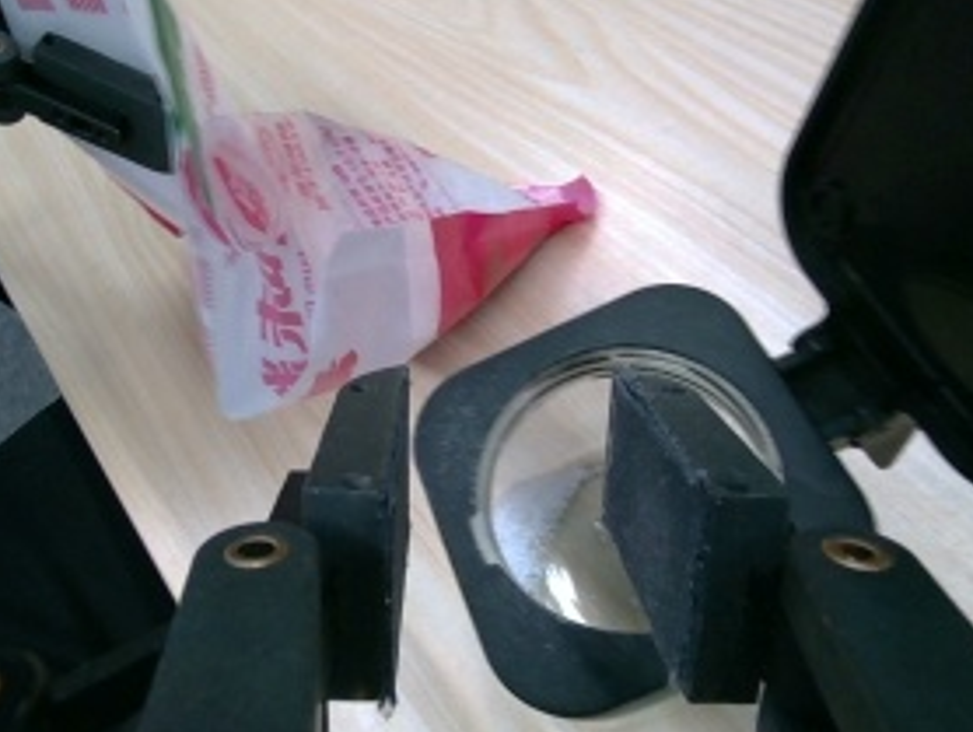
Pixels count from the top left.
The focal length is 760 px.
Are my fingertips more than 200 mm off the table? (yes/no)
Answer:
No.
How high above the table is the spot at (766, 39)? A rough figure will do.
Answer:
Roughly 0 mm.
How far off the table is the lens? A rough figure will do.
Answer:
Roughly 226 mm.
